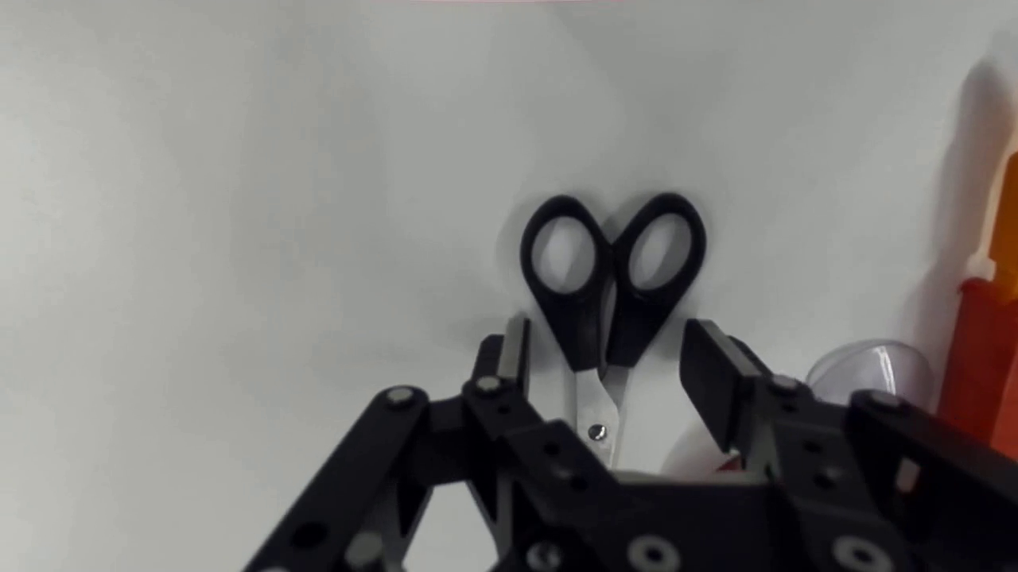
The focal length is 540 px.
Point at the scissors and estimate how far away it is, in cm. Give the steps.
Pixel: (574, 311)
Endpoints: (525, 279), (655, 336)
Span in pixels = √((655 − 525)² + (336 − 279)²) = 142 px
Actual span ≈ 4.3 cm
Distance from the camera = focal length × actual span ÷ span in pixels = 540 × 4.3 ÷ 142 = 16.4 cm
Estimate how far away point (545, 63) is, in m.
0.14
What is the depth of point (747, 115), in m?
0.14
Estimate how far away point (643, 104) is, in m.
0.14
